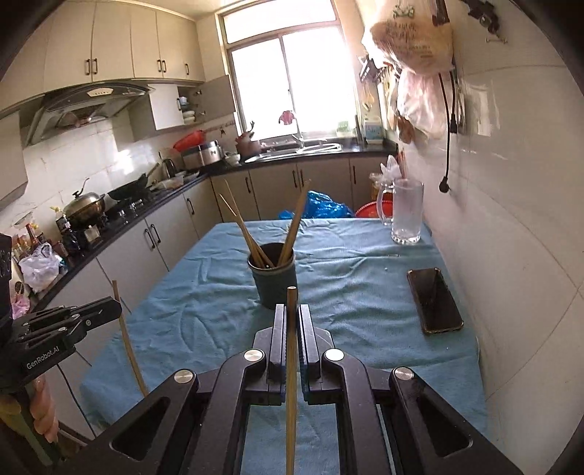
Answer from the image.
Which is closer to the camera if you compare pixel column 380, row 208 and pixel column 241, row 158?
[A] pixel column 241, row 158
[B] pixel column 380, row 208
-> B
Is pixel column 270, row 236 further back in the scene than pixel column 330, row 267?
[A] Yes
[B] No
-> A
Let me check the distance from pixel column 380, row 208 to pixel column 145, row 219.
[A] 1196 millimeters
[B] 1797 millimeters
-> A
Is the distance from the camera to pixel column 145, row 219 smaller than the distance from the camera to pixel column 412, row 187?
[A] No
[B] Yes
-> A
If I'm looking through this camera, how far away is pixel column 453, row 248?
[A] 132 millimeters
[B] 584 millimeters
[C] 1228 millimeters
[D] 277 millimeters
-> B
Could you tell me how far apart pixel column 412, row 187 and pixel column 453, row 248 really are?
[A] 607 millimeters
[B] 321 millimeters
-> B
